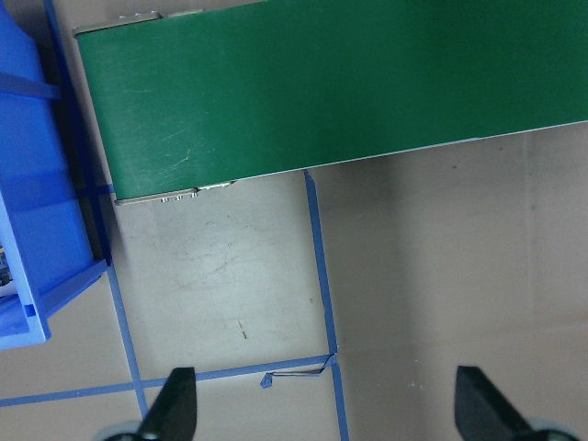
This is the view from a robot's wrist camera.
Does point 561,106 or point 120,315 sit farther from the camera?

Point 120,315

